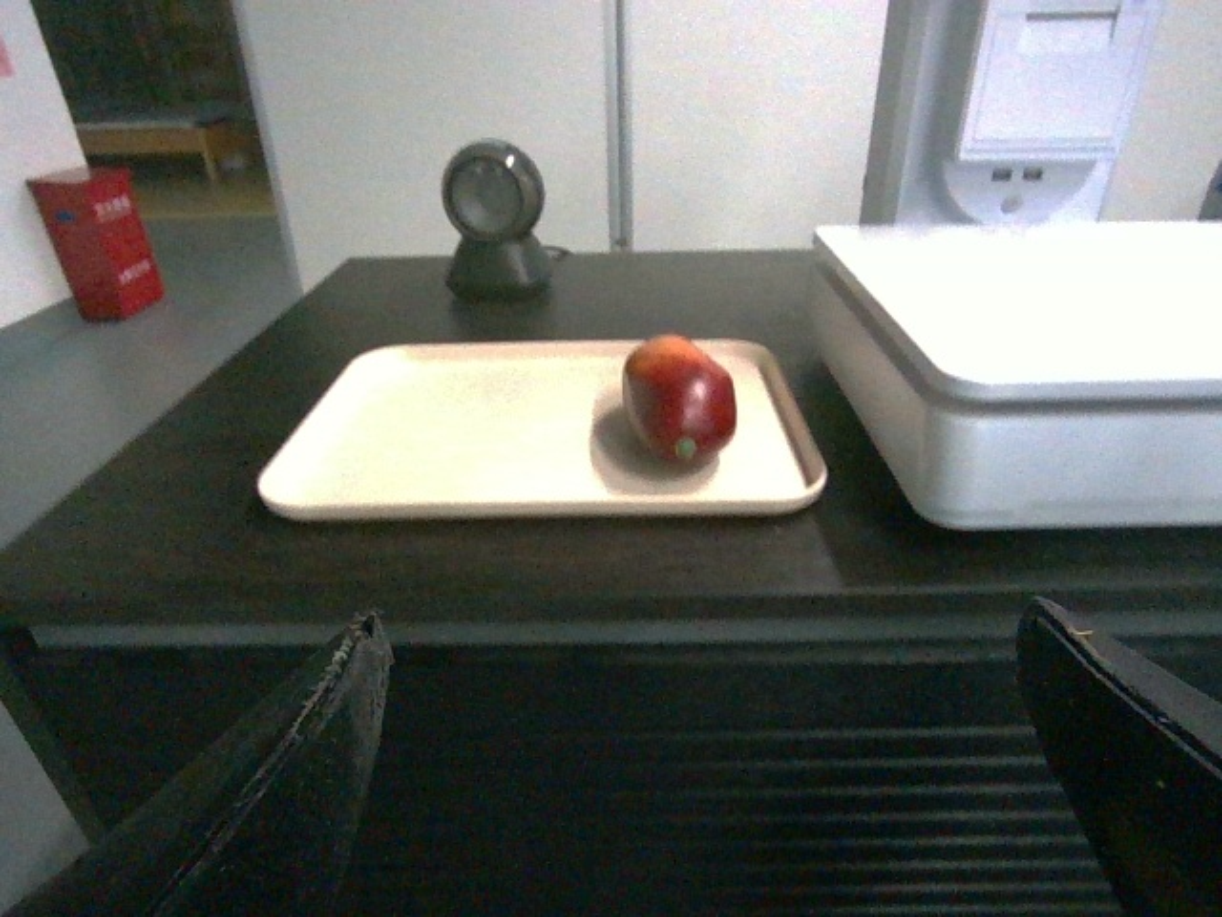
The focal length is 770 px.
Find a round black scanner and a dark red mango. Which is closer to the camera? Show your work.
Round black scanner: pixel (499, 214), depth: about 69.5 cm
Dark red mango: pixel (678, 398), depth: about 40.2 cm
Comparison: 40.2 < 69.5
Closer to the camera: dark red mango
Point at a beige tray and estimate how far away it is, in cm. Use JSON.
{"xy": [442, 430], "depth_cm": 47.8}
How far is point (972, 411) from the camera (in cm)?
32.8
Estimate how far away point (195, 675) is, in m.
0.362
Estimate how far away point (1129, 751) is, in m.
0.079
